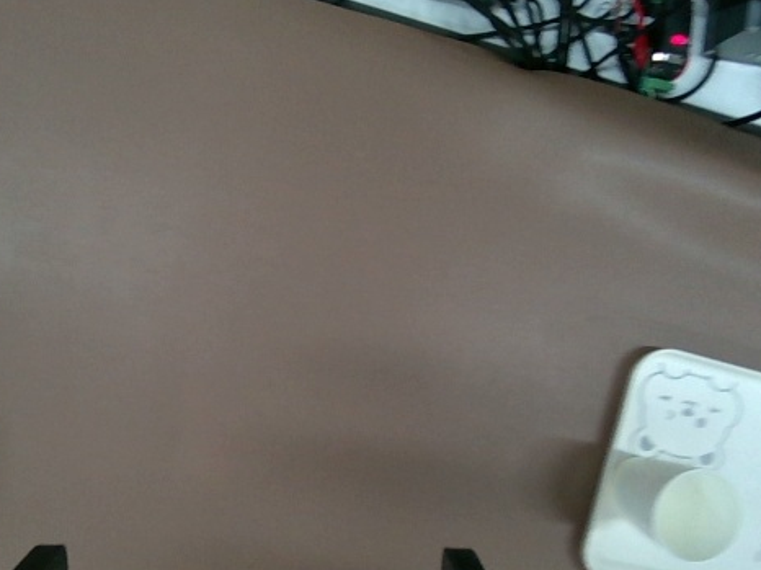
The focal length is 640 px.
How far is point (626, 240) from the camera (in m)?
0.565
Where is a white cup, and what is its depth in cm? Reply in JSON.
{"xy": [683, 507], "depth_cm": 49.1}
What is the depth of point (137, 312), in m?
0.528
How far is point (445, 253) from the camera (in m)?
0.550
